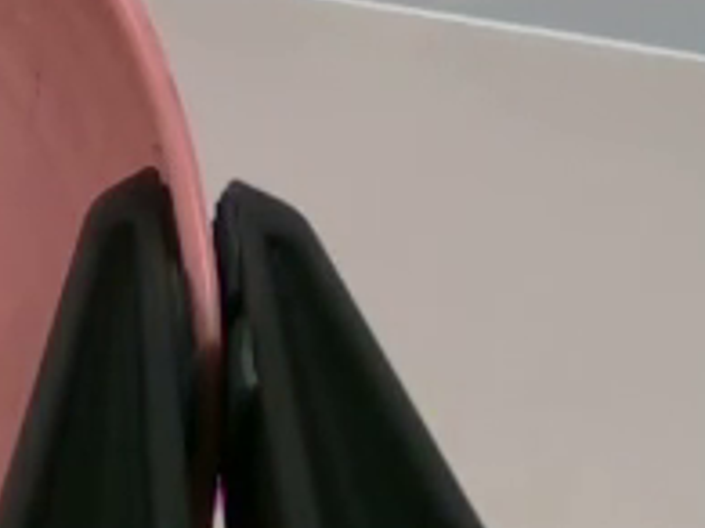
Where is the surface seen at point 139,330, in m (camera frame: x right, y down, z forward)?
(-0.018, 0.006, 0.096)

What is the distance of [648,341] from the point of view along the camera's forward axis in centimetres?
50.1

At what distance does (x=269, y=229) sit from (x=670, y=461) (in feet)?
1.208

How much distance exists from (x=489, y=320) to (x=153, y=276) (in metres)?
0.409

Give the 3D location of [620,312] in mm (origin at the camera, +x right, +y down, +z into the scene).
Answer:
(105, 20, 514)

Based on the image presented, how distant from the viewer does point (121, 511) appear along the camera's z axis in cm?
8.0

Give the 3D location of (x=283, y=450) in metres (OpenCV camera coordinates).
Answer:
(-0.005, 0.014, 0.088)

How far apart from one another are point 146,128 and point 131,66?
11 mm

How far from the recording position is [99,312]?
9.8 cm

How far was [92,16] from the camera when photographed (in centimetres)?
12.8

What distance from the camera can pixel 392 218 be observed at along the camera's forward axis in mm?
557

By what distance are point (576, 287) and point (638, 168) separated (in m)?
0.104

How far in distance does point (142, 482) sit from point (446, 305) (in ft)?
1.413

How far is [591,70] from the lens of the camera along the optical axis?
2.202 feet

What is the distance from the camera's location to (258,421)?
9.3 centimetres

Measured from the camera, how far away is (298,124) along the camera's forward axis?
615 millimetres

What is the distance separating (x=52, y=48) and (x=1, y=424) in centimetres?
4.6

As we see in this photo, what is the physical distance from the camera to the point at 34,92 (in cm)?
13.9
